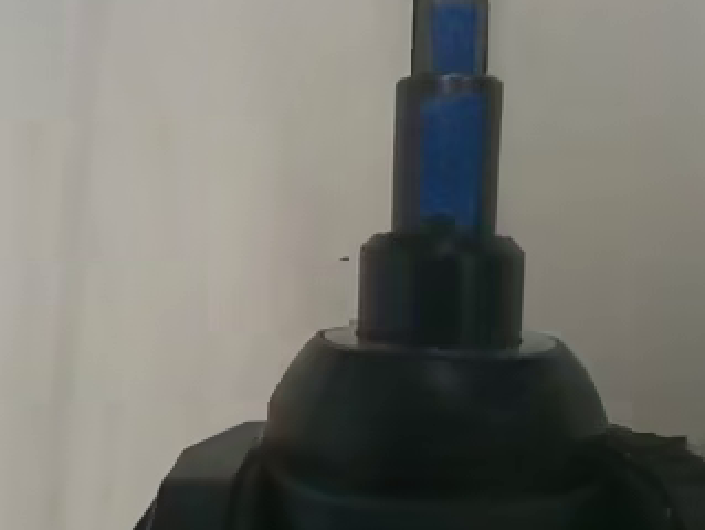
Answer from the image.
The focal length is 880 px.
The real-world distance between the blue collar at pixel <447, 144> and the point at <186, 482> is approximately 38 mm.
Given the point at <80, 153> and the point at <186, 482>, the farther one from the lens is the point at <80, 153>.
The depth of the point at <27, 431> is 162 mm.
